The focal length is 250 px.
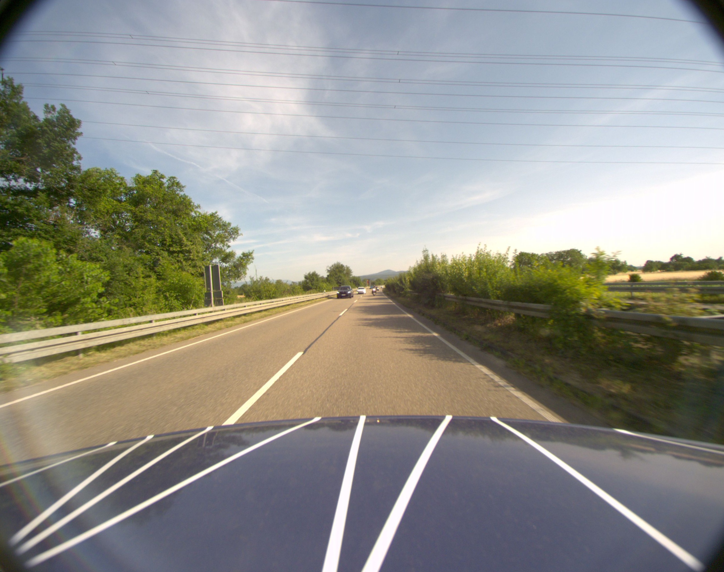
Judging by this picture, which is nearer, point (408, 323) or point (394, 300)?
point (408, 323)

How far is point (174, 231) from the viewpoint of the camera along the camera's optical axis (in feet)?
89.9

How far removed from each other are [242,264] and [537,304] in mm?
36217

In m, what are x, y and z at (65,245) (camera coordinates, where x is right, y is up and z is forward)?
(-18.36, 2.64, 15.66)

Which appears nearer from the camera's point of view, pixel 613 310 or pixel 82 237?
pixel 613 310

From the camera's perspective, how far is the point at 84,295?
8.71 meters

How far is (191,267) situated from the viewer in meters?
27.1

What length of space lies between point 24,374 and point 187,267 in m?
25.7

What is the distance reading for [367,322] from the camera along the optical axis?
11.9m

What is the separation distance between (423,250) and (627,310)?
36.4 ft

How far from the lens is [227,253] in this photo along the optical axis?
37.7 meters

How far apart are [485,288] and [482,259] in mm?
1502

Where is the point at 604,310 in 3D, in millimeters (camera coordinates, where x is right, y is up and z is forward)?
(4367, -394, 4607)

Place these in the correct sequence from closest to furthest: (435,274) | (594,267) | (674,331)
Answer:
(674,331), (594,267), (435,274)

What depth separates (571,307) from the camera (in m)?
4.54

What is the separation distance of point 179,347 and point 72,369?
7.75 ft

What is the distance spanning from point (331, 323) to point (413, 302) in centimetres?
962

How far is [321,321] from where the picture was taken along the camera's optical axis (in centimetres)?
1268

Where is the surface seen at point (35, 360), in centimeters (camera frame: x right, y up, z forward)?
(-641, -139, 497)

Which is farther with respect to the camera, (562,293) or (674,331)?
(562,293)

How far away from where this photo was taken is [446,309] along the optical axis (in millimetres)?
12693

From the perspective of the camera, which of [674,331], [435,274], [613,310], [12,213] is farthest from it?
[12,213]

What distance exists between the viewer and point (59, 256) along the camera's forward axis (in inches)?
333
